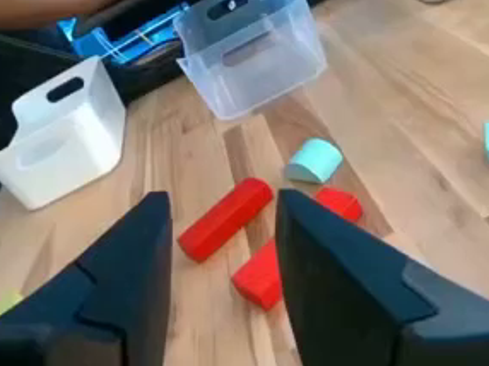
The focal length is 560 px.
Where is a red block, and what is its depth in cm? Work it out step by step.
Pixel: (236, 209)
Endpoints: (186, 254), (265, 183)
Apparent span = √((265 − 186)² + (254 − 183)²) = 106 px
Actual span ≈ 7.6 cm
Distance = focal length × actual span ÷ apparent span = 560 × 7.6 ÷ 106 = 40.2 cm
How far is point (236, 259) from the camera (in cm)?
37.4
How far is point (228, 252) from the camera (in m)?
0.385
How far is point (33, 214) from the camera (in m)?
0.613
